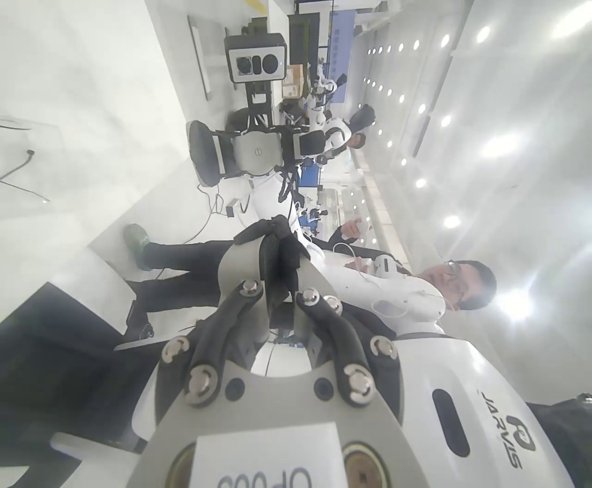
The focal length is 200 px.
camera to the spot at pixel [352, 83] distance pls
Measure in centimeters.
587.8
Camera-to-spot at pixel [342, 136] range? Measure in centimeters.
177.3
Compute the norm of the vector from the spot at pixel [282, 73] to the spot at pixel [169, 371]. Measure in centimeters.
29.5
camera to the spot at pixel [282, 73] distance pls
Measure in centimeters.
23.9
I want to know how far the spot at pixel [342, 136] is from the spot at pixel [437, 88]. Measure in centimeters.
499.6
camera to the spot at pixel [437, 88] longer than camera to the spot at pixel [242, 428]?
yes
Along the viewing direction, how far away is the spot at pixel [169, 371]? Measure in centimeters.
6.6
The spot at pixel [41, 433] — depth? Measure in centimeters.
46.9
